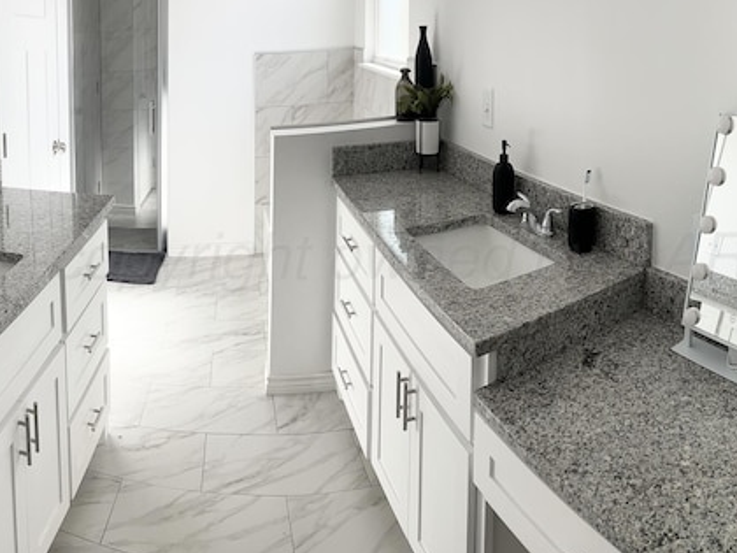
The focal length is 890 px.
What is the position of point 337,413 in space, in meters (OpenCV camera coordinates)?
(-0.12, 0.52, 3.40)

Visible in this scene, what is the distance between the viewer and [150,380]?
3.65 metres

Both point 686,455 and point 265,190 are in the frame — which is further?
point 265,190

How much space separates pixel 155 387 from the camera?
3.58 m

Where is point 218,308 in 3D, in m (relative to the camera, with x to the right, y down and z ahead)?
(-0.79, 0.17, 4.65)

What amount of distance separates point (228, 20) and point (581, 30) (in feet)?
11.6

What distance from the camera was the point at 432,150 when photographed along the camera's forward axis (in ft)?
10.7

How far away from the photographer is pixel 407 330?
220 centimetres

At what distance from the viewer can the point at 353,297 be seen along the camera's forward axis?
9.62ft

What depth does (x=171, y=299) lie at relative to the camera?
15.7 ft

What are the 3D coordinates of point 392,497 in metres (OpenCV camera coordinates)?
(0.06, 0.60, 2.43)

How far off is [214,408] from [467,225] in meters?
1.35

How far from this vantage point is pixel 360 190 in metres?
3.03

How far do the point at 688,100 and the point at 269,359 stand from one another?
6.89 ft

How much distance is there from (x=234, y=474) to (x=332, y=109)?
126 inches

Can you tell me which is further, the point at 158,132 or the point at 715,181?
the point at 158,132

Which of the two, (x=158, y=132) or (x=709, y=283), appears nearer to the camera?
(x=709, y=283)

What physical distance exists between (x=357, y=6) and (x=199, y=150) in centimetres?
131

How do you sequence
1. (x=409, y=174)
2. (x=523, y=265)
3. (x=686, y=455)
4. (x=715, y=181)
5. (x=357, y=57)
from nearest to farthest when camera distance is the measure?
(x=686, y=455), (x=715, y=181), (x=523, y=265), (x=409, y=174), (x=357, y=57)

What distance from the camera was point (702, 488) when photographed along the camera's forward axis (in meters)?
1.21

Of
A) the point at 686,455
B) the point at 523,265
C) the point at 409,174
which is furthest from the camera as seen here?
the point at 409,174

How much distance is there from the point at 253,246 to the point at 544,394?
14.2ft

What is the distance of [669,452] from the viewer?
1.31 meters
